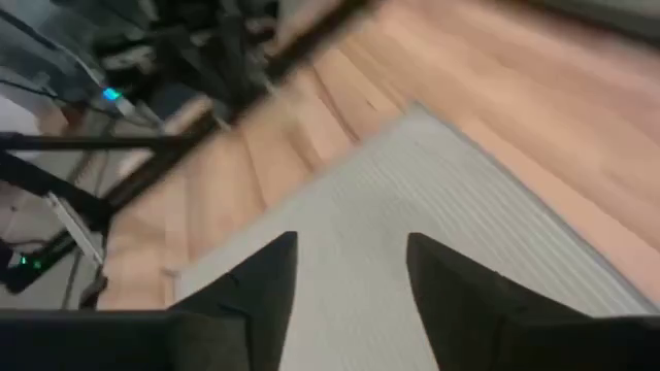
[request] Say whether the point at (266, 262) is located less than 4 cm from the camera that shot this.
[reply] nope
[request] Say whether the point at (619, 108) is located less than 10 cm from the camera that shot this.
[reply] nope
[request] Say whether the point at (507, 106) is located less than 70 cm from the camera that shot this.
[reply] yep
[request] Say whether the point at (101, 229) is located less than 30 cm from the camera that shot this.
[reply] nope
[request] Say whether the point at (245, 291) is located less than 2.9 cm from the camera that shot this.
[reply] nope
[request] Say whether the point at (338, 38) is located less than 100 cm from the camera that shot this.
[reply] yep
